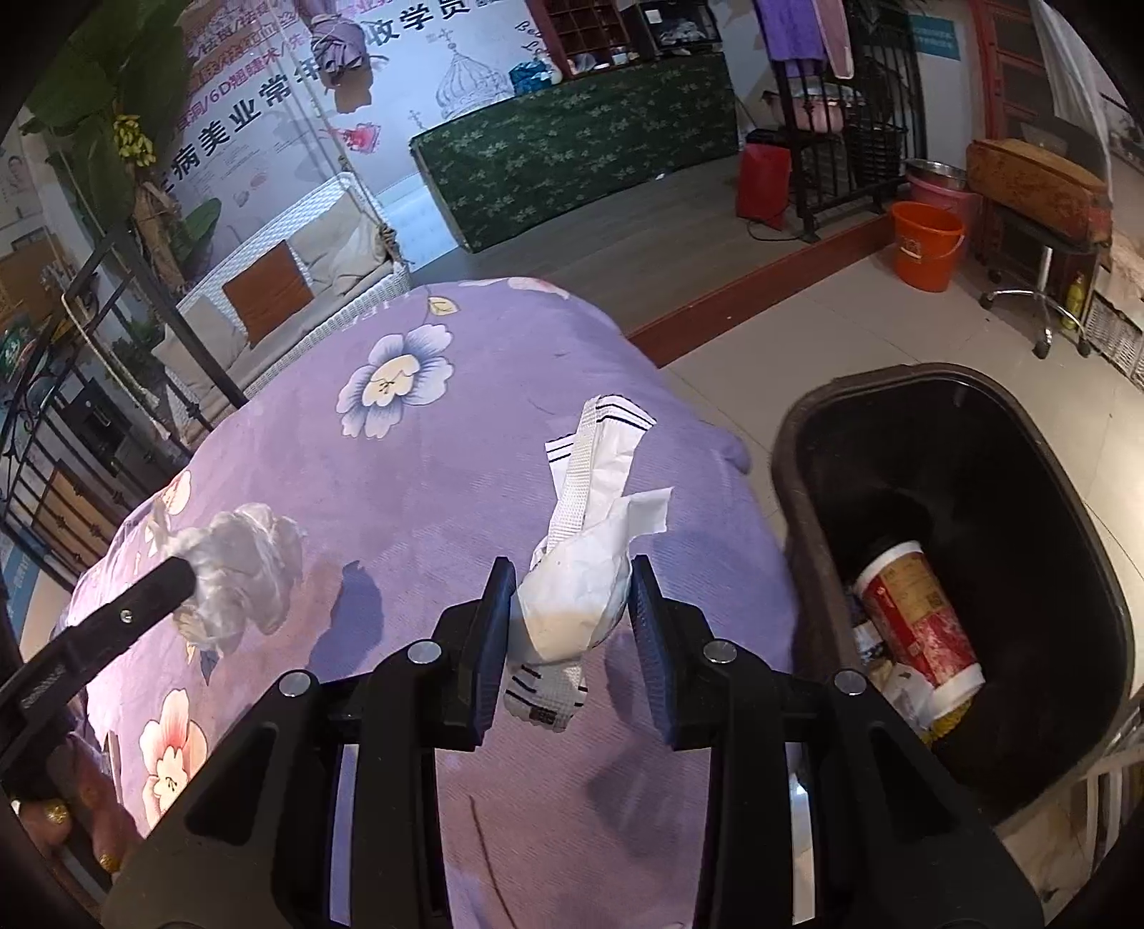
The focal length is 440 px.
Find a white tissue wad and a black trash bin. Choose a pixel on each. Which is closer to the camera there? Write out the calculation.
White tissue wad: at (570, 601), depth ≈ 10.0 cm
Black trash bin: at (927, 453), depth ≈ 27.1 cm
Depths: 10.0 < 27.1
Closer: white tissue wad
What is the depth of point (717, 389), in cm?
112.1
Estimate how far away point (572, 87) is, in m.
1.66
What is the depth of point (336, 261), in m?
1.36
